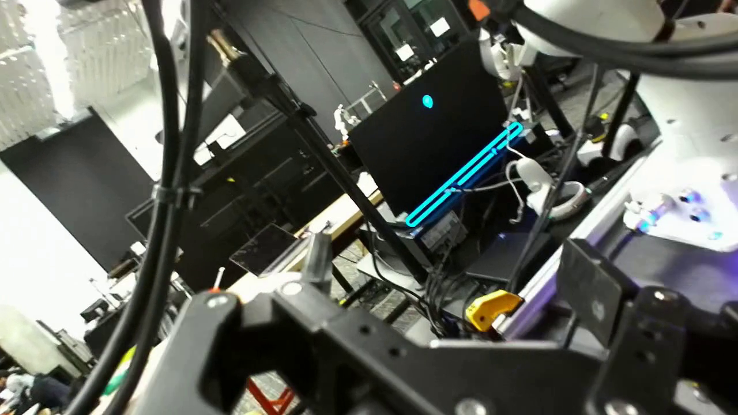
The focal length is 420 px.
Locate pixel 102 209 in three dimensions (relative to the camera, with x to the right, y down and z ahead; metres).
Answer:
(-3.042, 0.023, 4.835)

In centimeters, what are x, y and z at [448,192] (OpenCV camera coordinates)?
(17.5, -3.3, 93.6)

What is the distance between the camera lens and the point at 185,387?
80 millimetres

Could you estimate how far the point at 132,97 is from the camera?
5.022 m

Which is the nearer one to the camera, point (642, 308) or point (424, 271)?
point (642, 308)

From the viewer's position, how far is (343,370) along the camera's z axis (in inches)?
3.80

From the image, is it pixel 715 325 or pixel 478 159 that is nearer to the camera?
pixel 715 325

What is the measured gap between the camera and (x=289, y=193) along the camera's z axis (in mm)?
2665

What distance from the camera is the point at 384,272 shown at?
1177 mm

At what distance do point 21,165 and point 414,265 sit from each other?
534.6cm

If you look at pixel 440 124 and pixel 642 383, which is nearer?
pixel 642 383

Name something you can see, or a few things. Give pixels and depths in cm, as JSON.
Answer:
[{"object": "yellow clamp", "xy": [490, 308], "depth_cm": 59.2}]

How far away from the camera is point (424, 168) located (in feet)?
3.125

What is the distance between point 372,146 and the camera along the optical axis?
0.902 m

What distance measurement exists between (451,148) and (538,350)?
0.896 m

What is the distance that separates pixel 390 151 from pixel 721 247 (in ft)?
1.914

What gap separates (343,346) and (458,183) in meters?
0.885

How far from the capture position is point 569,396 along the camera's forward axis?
0.082m
